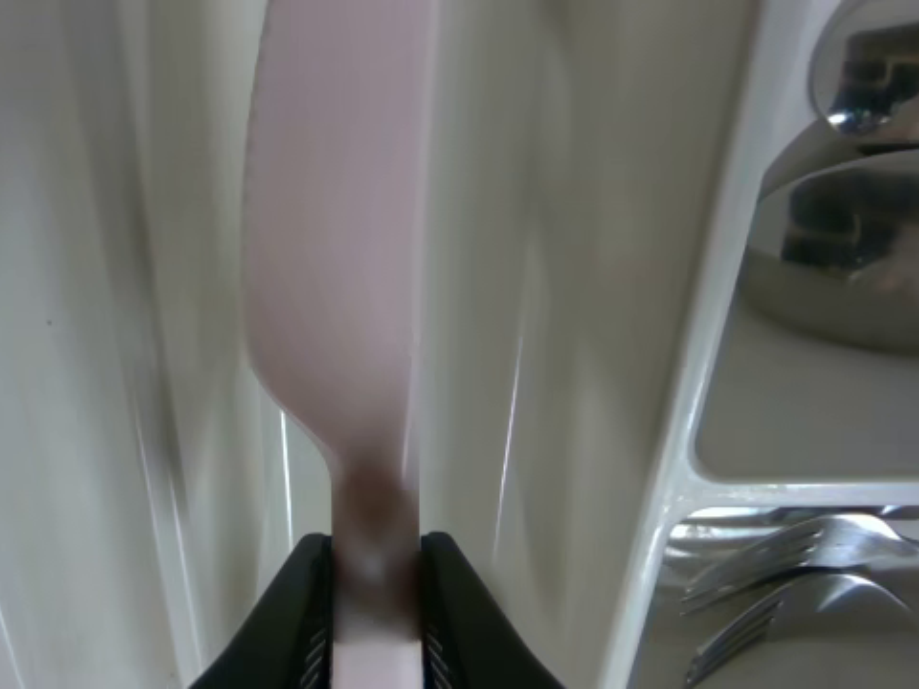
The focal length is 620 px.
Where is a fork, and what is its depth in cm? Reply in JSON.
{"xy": [833, 542], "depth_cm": 16.2}
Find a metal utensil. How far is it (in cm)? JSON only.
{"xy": [868, 265], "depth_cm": 13.0}
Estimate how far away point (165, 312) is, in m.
0.138
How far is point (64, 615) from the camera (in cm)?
17.3
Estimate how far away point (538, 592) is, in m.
0.156
